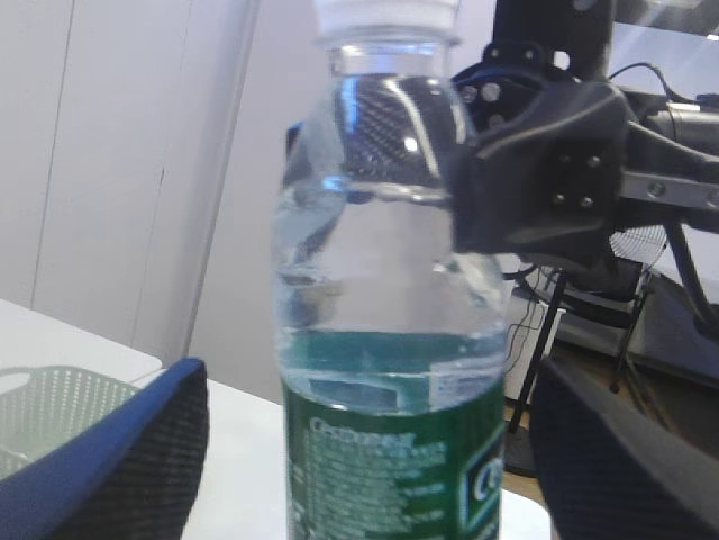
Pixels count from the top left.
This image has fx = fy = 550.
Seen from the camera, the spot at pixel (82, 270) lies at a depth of 149 cm.
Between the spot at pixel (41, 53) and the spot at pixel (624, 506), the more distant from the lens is the spot at pixel (41, 53).
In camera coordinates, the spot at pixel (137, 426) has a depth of 9 cm.
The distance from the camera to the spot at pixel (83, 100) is 134 cm.
